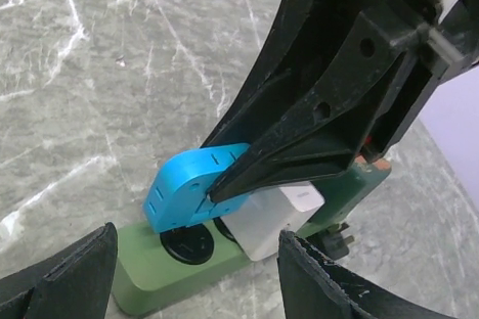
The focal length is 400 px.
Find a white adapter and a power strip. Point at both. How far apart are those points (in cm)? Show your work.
White adapter: at (271, 219), depth ~ 23.8 cm
Power strip: at (173, 271), depth ~ 23.8 cm
Offset in the image plane ~ 6.6 cm
Depth offset = 23.8 - 23.8 = 0.0 cm
Distance = sqrt(offset in the image plane**2 + depth offset**2) = sqrt(6.6**2 + 0.0**2) = 6.6 cm
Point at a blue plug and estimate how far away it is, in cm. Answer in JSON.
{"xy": [188, 187], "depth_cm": 20.4}
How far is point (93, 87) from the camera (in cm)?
32.6
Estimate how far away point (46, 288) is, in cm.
8.9
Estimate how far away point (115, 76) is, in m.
0.35
